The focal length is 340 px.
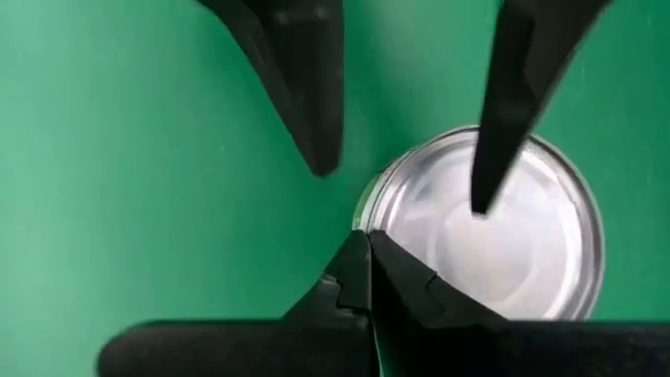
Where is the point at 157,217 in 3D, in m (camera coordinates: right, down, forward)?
(-0.077, 0.013, 0.148)

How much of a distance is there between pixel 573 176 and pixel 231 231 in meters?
0.136

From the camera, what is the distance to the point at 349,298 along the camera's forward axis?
64 millimetres

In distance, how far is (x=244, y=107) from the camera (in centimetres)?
15.0

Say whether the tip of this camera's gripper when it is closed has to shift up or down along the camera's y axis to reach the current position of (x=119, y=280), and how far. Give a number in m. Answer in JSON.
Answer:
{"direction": "down", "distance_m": 0.022}

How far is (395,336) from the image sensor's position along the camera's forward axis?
76 millimetres

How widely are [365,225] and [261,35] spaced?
2.54 inches

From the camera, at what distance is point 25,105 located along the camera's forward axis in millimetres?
148

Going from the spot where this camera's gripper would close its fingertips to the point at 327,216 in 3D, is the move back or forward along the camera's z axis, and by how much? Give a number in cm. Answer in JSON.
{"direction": "forward", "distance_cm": 4.1}

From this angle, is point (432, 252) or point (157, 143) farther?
point (157, 143)

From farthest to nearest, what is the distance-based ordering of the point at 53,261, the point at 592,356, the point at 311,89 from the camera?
the point at 53,261, the point at 311,89, the point at 592,356

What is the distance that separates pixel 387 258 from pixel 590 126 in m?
0.131

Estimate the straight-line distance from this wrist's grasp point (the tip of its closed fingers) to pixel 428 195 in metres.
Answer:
0.029

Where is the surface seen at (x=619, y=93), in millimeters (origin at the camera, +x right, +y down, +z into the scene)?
(128, -42, 152)

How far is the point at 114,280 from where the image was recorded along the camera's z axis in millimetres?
148

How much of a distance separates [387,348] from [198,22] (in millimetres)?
149

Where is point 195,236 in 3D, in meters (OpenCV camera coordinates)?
(-0.061, 0.021, 0.149)

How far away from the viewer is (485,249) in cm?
12.4

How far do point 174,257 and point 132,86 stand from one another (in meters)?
0.077

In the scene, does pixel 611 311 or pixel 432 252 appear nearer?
pixel 432 252

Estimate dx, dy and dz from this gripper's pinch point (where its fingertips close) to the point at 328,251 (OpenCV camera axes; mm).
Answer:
(-13, 10, 41)

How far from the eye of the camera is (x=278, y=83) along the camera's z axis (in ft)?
0.328

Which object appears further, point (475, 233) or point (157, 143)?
point (157, 143)

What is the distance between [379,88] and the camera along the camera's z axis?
0.151 m

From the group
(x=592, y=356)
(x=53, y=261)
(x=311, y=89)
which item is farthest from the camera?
(x=53, y=261)

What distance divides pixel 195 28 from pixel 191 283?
11.2 centimetres

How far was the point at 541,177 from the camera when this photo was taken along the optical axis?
0.125 metres
